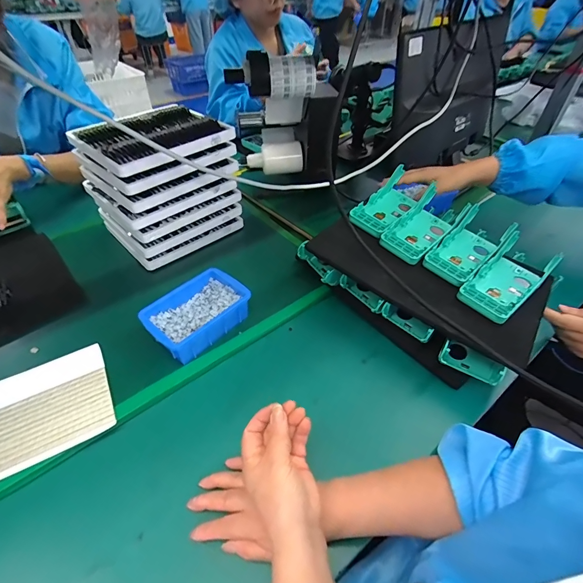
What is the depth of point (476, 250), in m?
0.542
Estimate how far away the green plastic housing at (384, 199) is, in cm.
62.8
